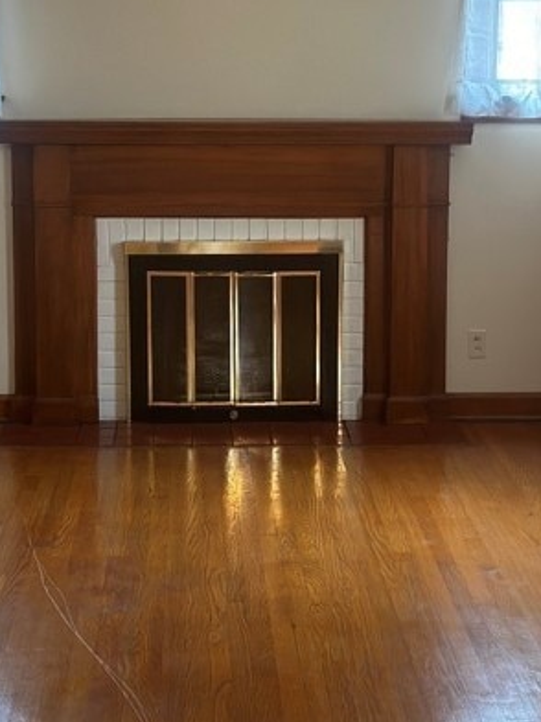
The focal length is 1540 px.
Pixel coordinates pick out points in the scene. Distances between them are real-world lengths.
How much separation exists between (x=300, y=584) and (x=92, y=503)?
39.7 inches

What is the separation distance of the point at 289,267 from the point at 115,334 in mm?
732

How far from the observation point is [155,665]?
3.79 metres

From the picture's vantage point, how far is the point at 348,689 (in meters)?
3.67

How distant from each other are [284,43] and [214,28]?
0.28 metres

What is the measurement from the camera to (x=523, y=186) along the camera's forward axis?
6.05 m

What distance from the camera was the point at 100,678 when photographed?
3714 millimetres

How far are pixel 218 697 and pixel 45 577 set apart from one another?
94 cm

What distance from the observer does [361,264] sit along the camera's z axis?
603cm

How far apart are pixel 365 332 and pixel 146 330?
0.86 m

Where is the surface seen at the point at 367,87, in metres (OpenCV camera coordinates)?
(0.38, -1.06, 5.97)

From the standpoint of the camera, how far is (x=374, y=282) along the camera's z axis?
6.05m

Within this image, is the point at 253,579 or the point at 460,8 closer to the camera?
the point at 253,579

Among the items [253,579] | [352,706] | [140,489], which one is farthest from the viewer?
[140,489]

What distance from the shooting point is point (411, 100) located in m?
5.98

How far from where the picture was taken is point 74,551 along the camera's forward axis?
461 cm

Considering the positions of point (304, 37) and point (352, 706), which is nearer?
point (352, 706)

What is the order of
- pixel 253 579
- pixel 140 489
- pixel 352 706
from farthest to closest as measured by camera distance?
pixel 140 489 > pixel 253 579 > pixel 352 706

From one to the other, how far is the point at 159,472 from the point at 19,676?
1751mm

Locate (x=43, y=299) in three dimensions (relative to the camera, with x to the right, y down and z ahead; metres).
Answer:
(-0.89, -0.24, 5.97)

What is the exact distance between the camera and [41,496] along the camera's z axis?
16.9ft

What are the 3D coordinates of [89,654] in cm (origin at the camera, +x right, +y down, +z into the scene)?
(-45, 73, 385)
